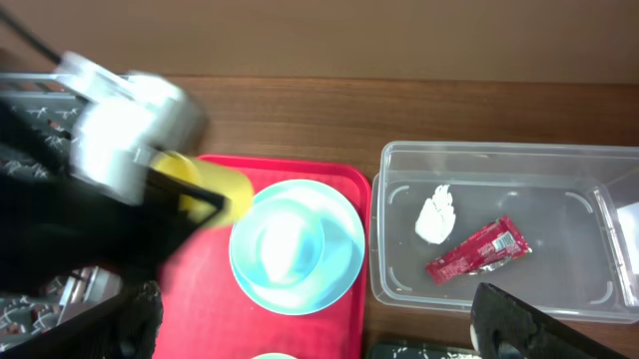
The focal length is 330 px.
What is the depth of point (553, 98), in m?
0.52
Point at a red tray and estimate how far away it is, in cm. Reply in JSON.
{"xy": [218, 325], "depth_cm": 42.5}
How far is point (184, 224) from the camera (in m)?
0.20
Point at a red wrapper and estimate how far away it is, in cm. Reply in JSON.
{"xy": [495, 243], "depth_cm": 41.6}
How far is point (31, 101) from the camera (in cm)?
55.5
